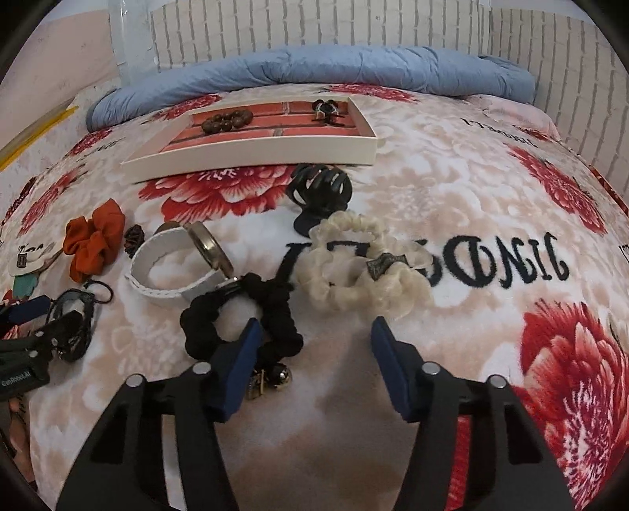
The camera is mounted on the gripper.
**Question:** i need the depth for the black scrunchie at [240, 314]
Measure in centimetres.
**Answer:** Around 13.3 cm.

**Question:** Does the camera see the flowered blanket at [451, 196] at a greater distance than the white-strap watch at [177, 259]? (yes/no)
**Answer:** Yes

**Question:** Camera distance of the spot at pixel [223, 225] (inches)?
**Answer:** 7.6 in, roughly.

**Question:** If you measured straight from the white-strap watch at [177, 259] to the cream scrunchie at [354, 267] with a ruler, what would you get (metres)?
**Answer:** ~0.132 m

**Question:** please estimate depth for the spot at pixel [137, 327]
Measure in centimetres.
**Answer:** 12.2 cm.

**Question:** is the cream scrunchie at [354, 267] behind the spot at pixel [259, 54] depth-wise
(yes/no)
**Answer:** No

